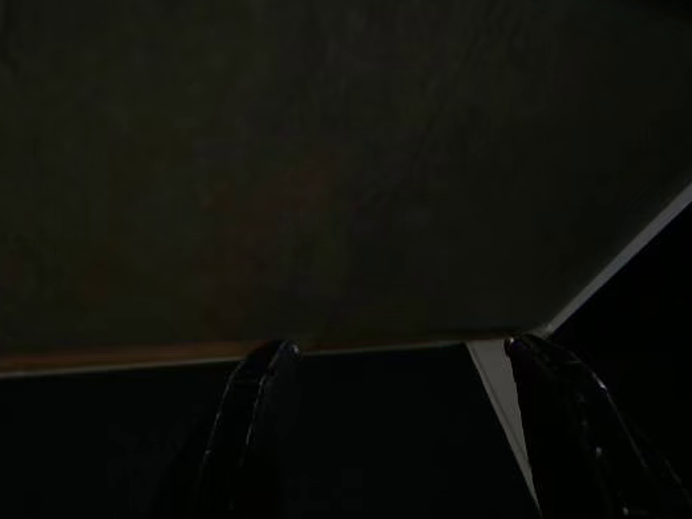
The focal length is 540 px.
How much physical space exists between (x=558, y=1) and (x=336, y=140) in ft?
0.863

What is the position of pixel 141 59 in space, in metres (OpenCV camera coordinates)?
(-0.177, -0.174, 0.480)

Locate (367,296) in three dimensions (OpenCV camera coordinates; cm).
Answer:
(3.3, 5.8, 85.3)

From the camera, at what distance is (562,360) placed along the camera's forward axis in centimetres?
9.0

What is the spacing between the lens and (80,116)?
0.506m

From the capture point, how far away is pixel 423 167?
66.6cm

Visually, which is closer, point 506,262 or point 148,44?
point 148,44

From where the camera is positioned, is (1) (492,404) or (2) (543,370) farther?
(1) (492,404)

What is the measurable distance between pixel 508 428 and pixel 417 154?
59.8 cm

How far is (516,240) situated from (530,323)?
30.4 centimetres

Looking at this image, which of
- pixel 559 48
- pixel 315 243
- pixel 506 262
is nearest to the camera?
pixel 559 48

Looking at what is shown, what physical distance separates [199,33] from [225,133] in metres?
0.106

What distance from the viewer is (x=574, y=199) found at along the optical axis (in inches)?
32.02

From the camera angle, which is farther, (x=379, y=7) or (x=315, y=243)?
(x=315, y=243)

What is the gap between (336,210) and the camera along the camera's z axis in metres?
0.683

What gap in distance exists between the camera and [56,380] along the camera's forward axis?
785mm

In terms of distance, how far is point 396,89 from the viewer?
569mm

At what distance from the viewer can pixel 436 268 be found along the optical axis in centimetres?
84.5

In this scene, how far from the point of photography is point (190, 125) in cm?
54.0

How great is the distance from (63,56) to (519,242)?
659 mm

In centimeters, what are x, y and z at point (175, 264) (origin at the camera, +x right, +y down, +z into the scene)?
(-21.3, 0.7, 68.7)

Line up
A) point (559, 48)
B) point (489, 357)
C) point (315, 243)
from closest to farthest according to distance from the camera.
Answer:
point (559, 48)
point (315, 243)
point (489, 357)

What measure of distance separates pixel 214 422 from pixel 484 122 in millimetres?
613
